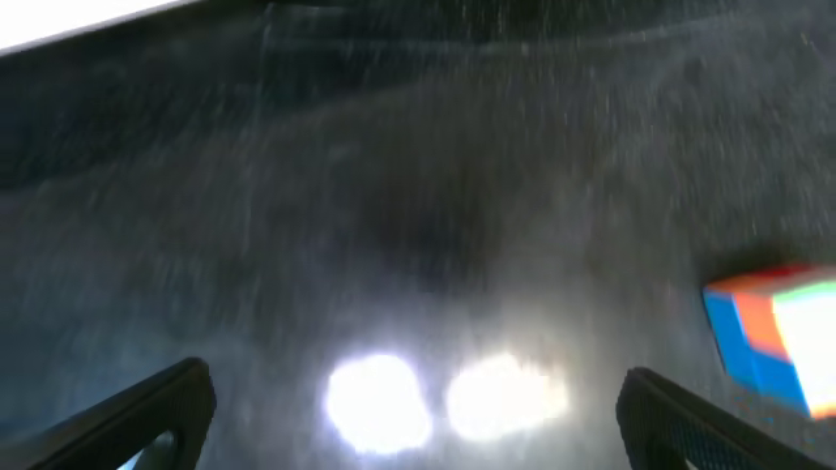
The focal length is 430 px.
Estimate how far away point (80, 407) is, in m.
0.250
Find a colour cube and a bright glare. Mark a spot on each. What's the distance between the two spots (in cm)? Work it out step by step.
Colour cube: at (771, 307), depth ≈ 19.3 cm
Bright glare: at (375, 409), depth ≈ 24.3 cm
Offset across the image ≈ 19.6 cm
Depth offset = 24.3 − 19.3 = 5.0 cm
Total distance = √(offset across the image² + depth offset²) = √(19.6² + 5.0²) = 20.2 cm
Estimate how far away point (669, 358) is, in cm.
23.7
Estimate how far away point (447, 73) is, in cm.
25.0
